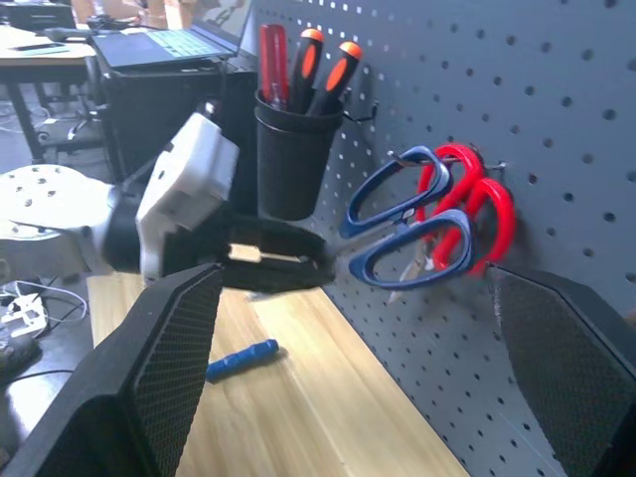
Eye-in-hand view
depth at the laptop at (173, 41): 80.2 cm
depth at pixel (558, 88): 21.0 cm
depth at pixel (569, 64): 20.3 cm
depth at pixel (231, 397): 39.6 cm
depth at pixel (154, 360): 6.5 cm
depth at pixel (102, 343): 6.7 cm
